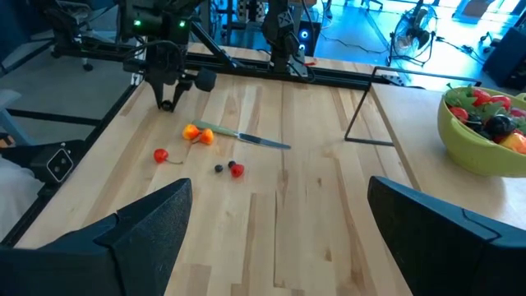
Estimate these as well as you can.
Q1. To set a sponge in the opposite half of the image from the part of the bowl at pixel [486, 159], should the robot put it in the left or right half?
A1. left

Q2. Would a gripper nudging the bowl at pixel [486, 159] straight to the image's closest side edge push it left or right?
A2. right

